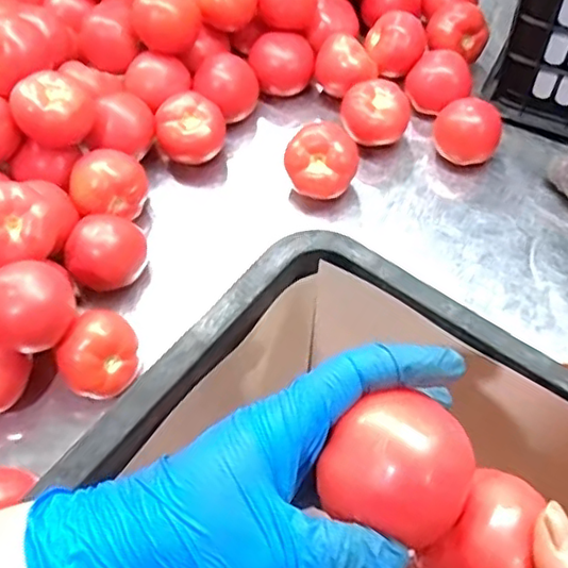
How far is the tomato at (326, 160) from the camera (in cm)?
70.3
